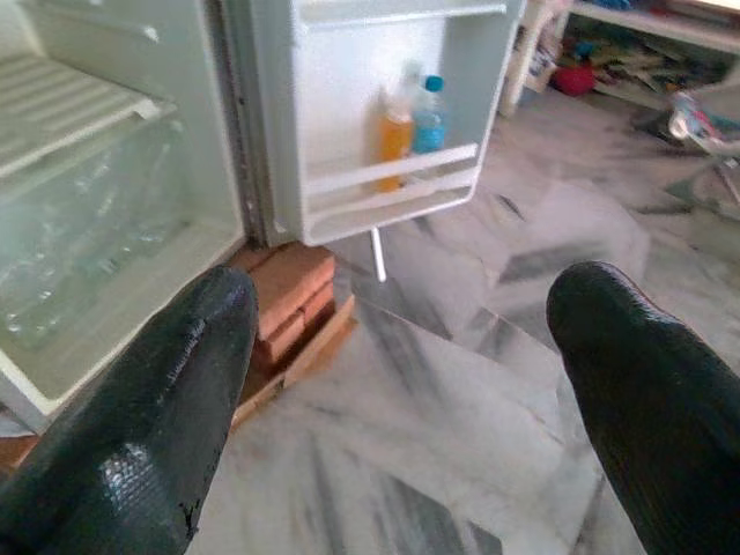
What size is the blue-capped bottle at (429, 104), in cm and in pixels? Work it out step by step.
True span: about 11.6 cm
Edges: (428, 152), (431, 76)
Apparent span = sqrt((431 - 428)^2 + (152 - 76)^2) = 76 px
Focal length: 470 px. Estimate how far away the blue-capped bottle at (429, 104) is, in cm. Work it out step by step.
Distance = focal length * true span / apparent span = 470 * 11.6 / 76 = 71.7 cm
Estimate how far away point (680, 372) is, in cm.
6.6
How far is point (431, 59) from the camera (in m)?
0.73
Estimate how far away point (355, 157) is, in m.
0.77
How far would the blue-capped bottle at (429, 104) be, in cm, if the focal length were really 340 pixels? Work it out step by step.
Distance = focal length * true span / apparent span = 340 * 11.6 / 76 = 51.9 cm
